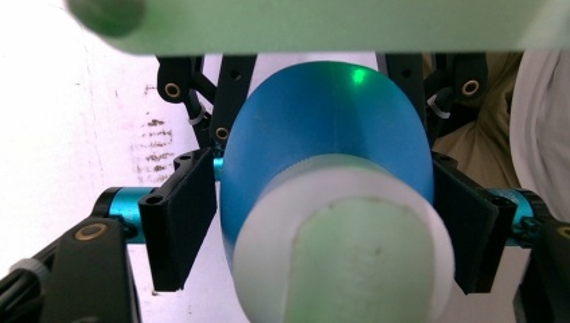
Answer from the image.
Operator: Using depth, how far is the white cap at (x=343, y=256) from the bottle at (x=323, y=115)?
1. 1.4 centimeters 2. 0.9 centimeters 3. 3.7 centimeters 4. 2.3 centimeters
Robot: 3
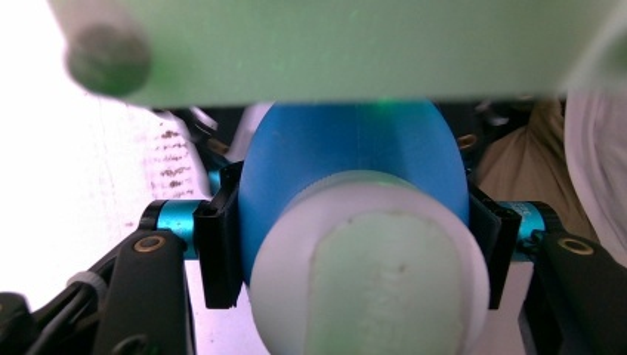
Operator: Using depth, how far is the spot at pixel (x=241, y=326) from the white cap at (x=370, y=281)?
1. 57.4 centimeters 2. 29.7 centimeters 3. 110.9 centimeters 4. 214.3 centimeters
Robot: 2
